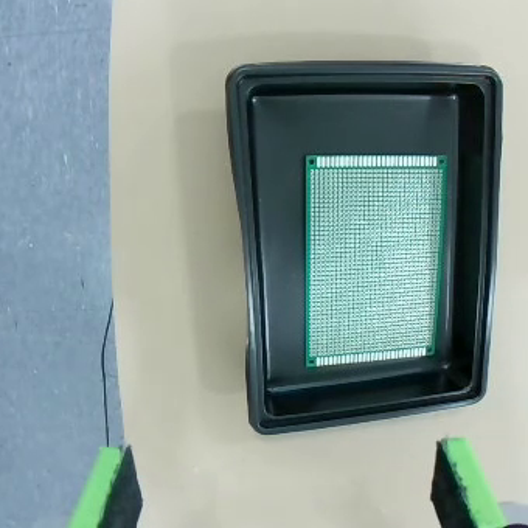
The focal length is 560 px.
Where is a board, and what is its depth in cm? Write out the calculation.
Pixel: (375, 261)
Endpoints: (376, 156), (376, 361)
Size in the image = 361 - 156 = 205 px
True size: about 11.8 cm
Depth = focal length * true size / size in the image = 560 * 11.8 / 205 = 32.2 cm
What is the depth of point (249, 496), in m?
0.34
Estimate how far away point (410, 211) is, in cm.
30.2
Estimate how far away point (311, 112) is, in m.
0.28
